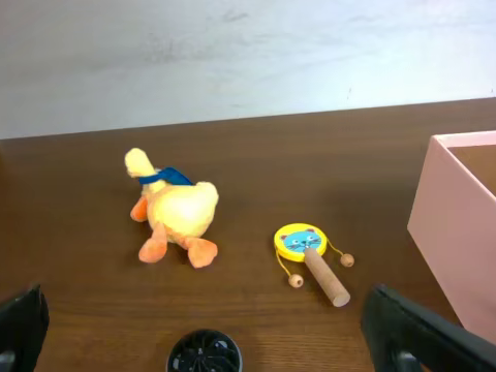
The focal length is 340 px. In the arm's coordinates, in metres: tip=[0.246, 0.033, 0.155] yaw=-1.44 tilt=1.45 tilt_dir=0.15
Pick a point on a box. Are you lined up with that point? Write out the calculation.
Box: at (472, 217)
Where the gripper would land if lowered straight down: below the image
Error right in the image ≈ 0.173 m
Error up in the image ≈ 0.118 m
Image right, in the arm's axes = (cos(yaw), sin(yaw)) = (cos(-1.44), sin(-1.44)) = (0.130, -0.991)
Image up, in the arm's axes = (-sin(yaw), cos(yaw)) = (0.991, 0.130)
Move = error right * image right + error up * image up = 0.173 * (0.130, -0.991) + 0.118 * (0.991, 0.130) = (0.139, -0.156) m
Target = tip + move = (0.246, 0.033) + (0.139, -0.156) = (0.385, -0.123) m
Length of the move = sqrt(0.139^2 + (-0.156)^2) = 0.209 m
Lined up (within 0.02 m)? 0.209 >= 0.02, so no
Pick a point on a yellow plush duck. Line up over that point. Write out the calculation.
Yellow plush duck: at (177, 206)
Where the gripper would land if lowered straight down: below the image
Error right in the image ≈ -0.045 m
Error up in the image ≈ 0.209 m
Image right, in the arm's axes = (cos(yaw), sin(yaw)) = (cos(-1.44), sin(-1.44)) = (0.130, -0.991)
Image up, in the arm's axes = (-sin(yaw), cos(yaw)) = (0.991, 0.130)
Move = error right * image right + error up * image up = -0.045 * (0.130, -0.991) + 0.209 * (0.991, 0.130) = (0.201, 0.072) m
Target = tip + move = (0.246, 0.033) + (0.201, 0.072) = (0.447, 0.105) m
Length of the move = sqrt(0.201^2 + 0.072^2) = 0.214 m
Lined up to begin with (within 0.02 m)? 0.214 >= 0.02, so no
